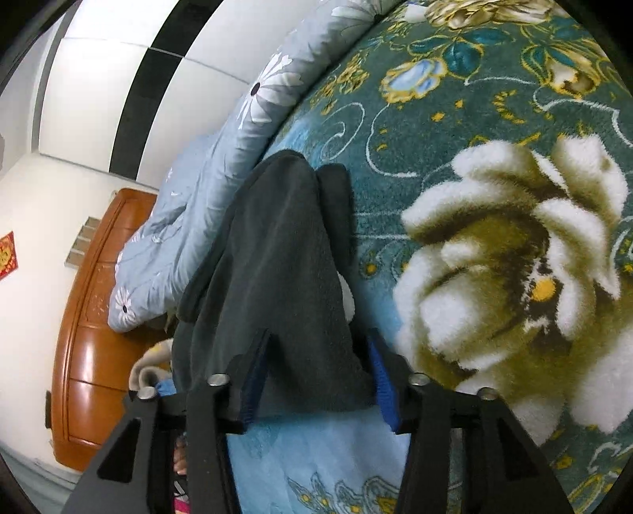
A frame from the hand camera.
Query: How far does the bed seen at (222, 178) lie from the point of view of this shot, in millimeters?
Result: Around 466 millimeters
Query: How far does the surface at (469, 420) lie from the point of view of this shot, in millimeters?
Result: Around 60 millimeters
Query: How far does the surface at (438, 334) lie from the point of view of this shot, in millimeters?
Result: Around 105 millimeters
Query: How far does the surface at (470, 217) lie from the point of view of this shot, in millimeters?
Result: Around 104 millimeters
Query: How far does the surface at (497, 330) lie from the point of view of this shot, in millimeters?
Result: Around 81 millimeters
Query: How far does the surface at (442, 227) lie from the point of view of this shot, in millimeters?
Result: Around 117 millimeters
